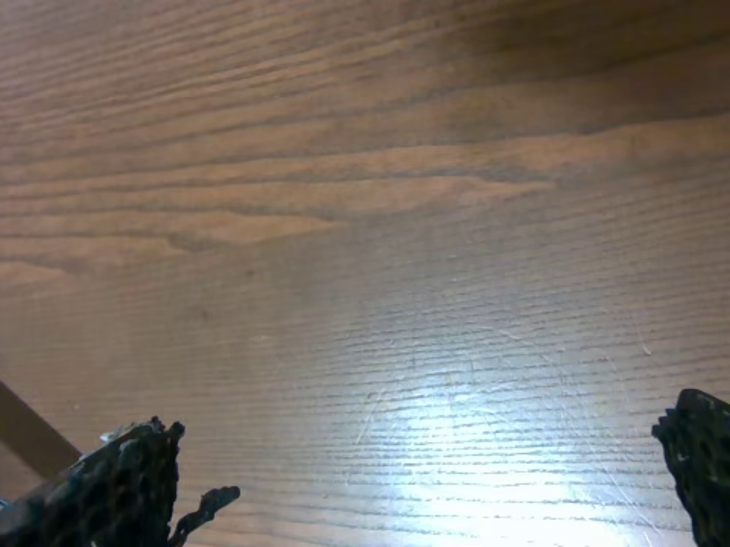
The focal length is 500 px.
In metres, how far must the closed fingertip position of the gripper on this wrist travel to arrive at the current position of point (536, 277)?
0.153

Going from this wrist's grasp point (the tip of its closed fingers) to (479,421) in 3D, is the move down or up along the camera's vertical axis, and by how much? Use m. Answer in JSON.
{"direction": "down", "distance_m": 0.039}

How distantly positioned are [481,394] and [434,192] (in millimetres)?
102

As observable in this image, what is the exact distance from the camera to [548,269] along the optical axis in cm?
22.4

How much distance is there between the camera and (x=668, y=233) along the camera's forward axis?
20.6 centimetres

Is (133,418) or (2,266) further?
(2,266)

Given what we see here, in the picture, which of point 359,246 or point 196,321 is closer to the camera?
point 359,246

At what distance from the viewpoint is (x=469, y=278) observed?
0.236 metres

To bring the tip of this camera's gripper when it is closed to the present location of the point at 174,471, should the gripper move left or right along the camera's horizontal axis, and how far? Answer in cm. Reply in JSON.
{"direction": "left", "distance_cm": 4.6}

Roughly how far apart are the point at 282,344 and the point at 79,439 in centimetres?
15.9

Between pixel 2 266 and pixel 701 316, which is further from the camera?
pixel 2 266

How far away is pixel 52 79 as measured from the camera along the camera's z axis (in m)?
0.304

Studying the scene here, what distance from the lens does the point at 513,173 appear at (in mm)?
225

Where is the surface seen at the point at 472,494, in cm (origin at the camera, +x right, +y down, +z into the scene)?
(5.5, 11.2, 24.6)

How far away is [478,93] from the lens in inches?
8.91

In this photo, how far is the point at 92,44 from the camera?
0.960ft

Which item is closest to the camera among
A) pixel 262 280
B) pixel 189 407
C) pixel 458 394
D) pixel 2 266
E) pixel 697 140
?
pixel 697 140

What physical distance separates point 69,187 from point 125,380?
12.1 cm

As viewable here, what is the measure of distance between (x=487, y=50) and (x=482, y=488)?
212 millimetres

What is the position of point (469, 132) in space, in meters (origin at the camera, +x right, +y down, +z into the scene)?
(0.050, -0.066, 0.229)

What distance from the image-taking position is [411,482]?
255mm

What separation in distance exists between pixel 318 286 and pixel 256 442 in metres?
0.098

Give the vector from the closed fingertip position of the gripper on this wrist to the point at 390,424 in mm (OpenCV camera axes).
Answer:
(6, 44, 161)

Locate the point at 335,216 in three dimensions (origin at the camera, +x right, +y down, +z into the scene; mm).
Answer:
(-14, -29, 255)

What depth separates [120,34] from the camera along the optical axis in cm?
28.6

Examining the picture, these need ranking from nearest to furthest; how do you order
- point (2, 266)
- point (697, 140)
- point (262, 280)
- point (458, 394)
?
point (697, 140) < point (458, 394) < point (262, 280) < point (2, 266)

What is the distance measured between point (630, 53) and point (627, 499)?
0.203m
